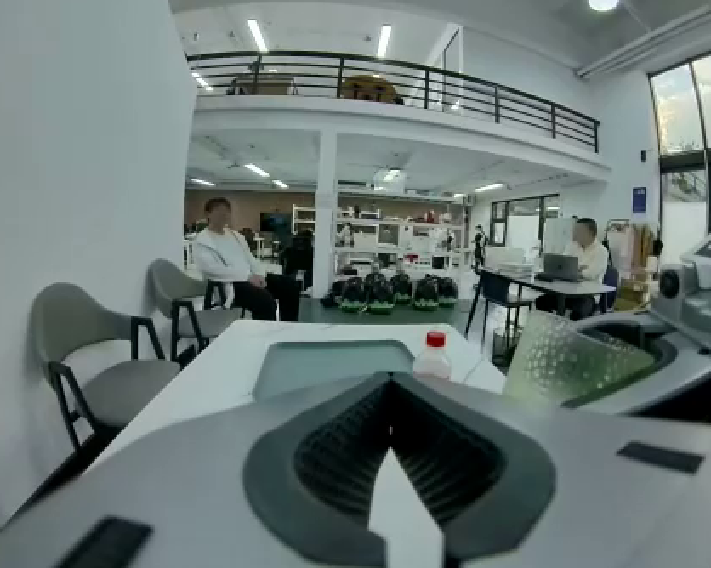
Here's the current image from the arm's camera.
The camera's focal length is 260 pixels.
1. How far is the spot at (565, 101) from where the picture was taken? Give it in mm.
3121 mm.
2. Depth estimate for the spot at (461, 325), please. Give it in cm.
275.8 cm.
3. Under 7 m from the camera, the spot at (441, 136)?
Yes.
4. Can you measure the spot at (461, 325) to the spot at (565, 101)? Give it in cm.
475.5 cm.
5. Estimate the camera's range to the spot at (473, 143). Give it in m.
3.164 m.
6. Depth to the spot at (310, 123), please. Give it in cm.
304.8 cm.
